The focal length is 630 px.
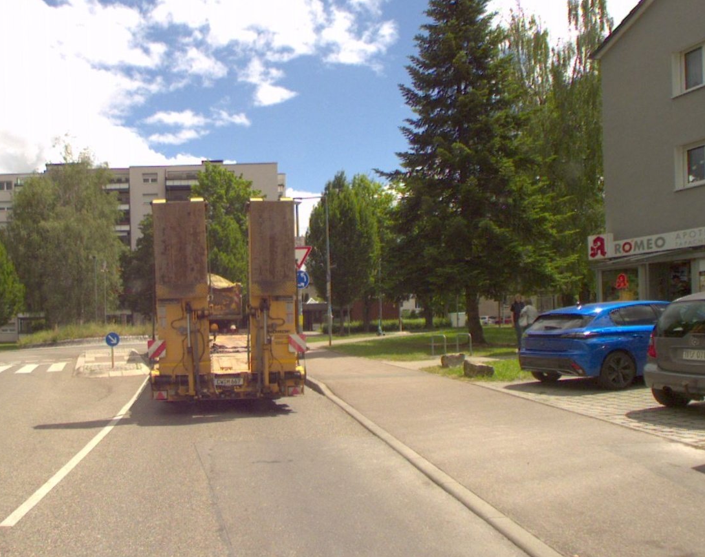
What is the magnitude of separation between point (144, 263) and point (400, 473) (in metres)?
55.5

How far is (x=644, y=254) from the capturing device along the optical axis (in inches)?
870

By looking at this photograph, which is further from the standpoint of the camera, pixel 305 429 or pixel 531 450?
pixel 305 429

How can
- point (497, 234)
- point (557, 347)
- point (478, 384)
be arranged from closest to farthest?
point (557, 347)
point (478, 384)
point (497, 234)

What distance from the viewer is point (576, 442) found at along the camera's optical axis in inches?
294

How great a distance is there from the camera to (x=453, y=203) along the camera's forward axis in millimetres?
25479

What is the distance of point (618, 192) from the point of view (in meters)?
23.6

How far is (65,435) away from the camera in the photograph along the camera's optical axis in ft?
25.6

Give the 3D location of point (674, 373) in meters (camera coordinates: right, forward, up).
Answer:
(3.96, 9.26, -1.25)

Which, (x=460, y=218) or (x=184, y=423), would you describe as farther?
(x=460, y=218)

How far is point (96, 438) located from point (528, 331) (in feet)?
26.9

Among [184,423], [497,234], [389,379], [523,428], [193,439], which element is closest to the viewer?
[193,439]

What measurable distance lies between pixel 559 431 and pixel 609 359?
4.07 metres

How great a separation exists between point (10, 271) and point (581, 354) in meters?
50.7

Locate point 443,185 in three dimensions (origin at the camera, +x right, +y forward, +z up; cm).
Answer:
(304, 2530, 339)

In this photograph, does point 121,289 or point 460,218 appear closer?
point 460,218

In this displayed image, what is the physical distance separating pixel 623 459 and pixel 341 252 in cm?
3236

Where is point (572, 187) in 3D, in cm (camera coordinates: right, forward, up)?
(879, 3014, 372)

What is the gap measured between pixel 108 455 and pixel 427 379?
835 cm

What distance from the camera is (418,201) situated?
25.1m

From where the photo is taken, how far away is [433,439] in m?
7.81

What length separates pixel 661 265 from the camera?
22380mm

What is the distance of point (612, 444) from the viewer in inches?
289
